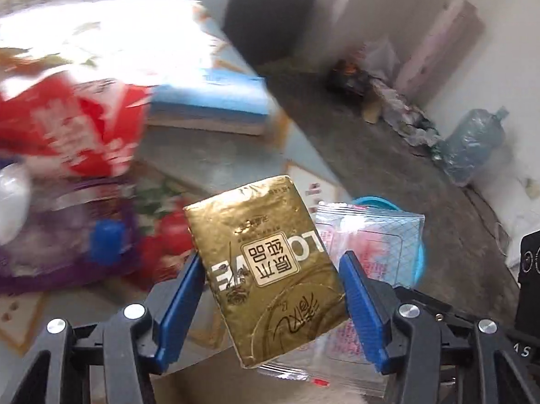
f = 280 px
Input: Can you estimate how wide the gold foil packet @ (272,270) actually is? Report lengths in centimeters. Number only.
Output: 4.8
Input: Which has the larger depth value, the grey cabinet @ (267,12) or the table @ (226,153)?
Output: grey cabinet
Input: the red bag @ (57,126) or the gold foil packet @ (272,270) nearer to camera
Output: gold foil packet
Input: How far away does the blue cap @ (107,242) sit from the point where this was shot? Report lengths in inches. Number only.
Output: 6.4
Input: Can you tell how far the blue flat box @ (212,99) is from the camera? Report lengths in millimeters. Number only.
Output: 280
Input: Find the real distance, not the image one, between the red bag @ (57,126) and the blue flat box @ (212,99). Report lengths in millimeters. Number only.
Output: 169
